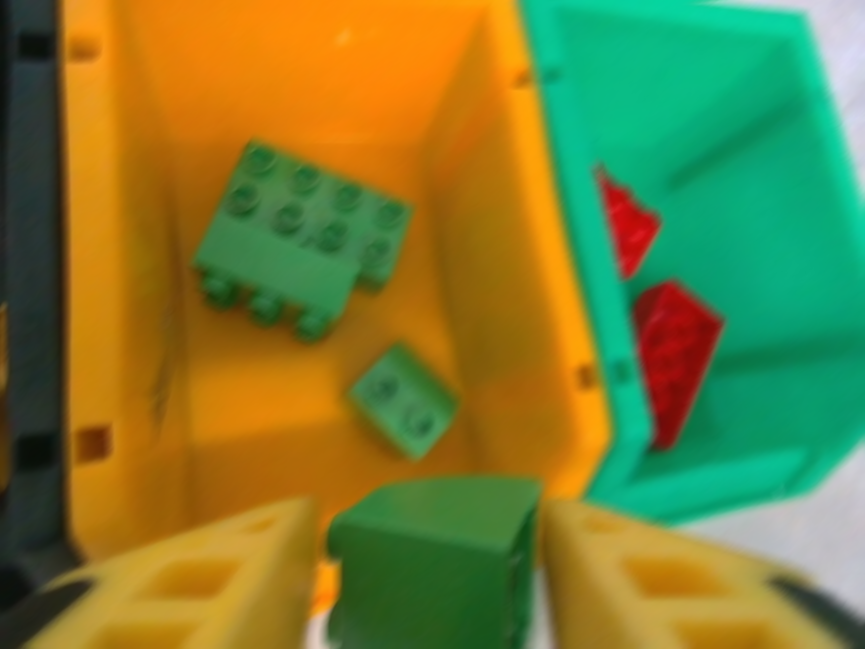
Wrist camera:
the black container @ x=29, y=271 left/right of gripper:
Left.
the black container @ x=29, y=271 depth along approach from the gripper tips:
3.4 cm.
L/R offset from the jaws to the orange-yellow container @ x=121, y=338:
Left by 6.4 cm.
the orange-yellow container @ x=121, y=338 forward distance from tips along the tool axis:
3.1 cm.
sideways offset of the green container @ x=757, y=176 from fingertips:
Right by 13.4 cm.
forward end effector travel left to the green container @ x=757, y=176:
14.8 cm.
